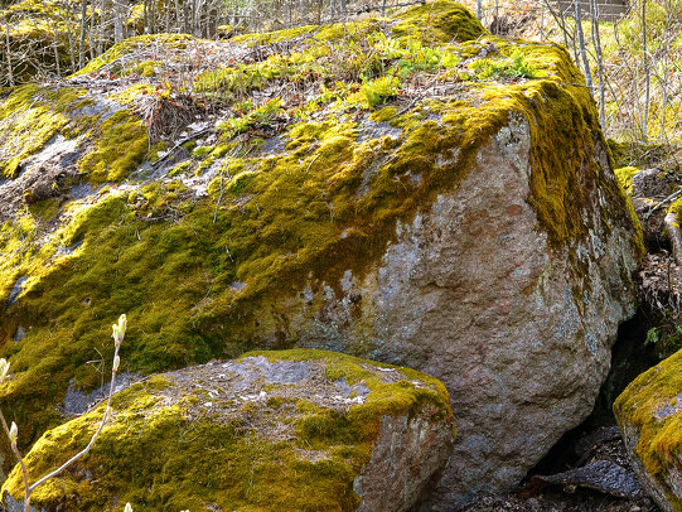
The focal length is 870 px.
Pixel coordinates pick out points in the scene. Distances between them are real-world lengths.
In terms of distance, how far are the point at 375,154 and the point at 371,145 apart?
0.25 ft

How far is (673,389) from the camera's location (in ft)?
14.2

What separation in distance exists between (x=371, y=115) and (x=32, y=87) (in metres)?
2.83

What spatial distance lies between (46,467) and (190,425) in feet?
2.13

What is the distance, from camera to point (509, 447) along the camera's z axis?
4.67m

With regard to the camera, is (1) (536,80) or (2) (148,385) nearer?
(2) (148,385)

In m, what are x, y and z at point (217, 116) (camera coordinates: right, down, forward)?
(-0.77, -0.87, 5.36)

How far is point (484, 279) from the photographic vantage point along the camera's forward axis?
4.47 m

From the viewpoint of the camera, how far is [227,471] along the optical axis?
3594 millimetres

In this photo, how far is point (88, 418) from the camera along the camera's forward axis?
3.77 m

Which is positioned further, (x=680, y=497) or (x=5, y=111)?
(x=5, y=111)

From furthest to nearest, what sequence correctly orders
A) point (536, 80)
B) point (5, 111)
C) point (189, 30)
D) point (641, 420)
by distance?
1. point (189, 30)
2. point (5, 111)
3. point (536, 80)
4. point (641, 420)

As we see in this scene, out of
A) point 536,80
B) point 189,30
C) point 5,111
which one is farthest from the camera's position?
point 189,30

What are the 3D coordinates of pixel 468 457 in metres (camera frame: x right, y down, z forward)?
(0.63, 1.03, 4.62)

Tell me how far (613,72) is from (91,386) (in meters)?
7.08

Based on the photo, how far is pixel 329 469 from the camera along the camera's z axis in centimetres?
359

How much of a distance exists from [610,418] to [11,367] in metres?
3.29

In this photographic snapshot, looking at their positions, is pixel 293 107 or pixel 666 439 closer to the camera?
pixel 666 439

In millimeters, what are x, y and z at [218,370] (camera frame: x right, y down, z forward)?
(-586, 541, 4117)

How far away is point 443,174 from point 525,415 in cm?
132

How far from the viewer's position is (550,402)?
4.69 meters

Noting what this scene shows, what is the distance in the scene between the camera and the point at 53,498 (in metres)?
3.49

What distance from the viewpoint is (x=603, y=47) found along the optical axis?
36.7 feet
